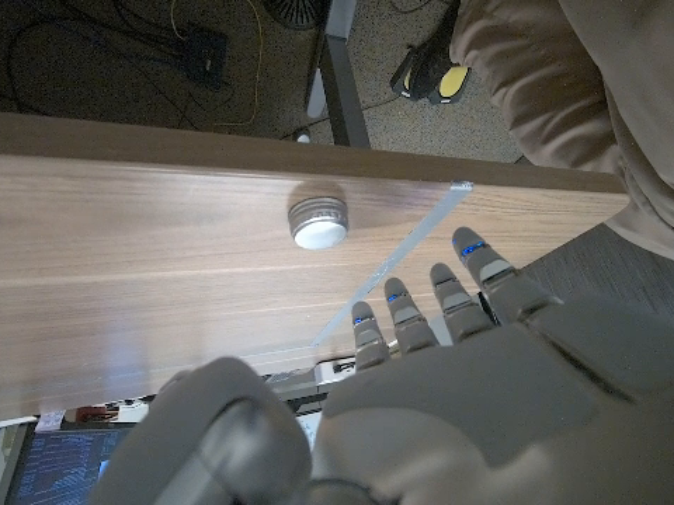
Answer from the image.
What is the depth value of the spot at (357, 288)?
Answer: 354 mm
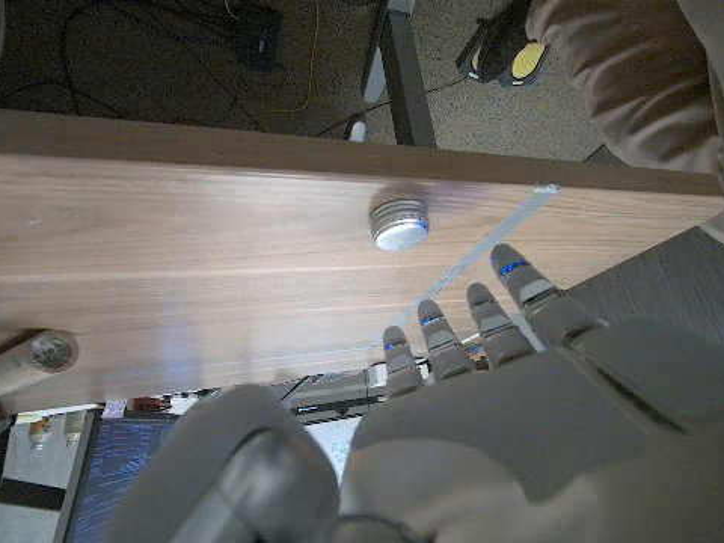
What is the depth value of the bottle cap at pixel (400, 222)?
Answer: 206 mm
